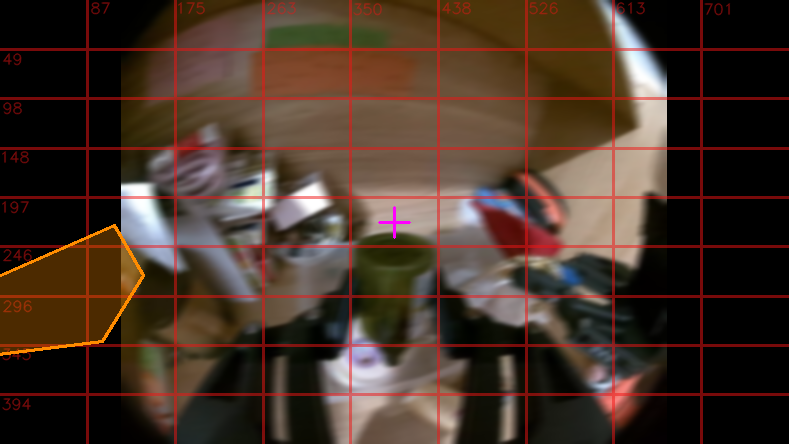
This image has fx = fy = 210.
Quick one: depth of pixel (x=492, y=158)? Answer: 37.6 centimetres
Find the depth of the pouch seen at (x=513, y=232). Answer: 13.2 centimetres
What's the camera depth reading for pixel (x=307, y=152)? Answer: 25.3 centimetres
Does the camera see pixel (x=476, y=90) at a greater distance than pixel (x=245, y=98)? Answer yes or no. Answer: Yes
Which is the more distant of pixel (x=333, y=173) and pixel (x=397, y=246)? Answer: Pixel (x=333, y=173)
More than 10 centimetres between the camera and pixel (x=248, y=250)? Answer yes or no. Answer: Yes
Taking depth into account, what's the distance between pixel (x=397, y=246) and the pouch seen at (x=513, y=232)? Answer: 8.7 centimetres
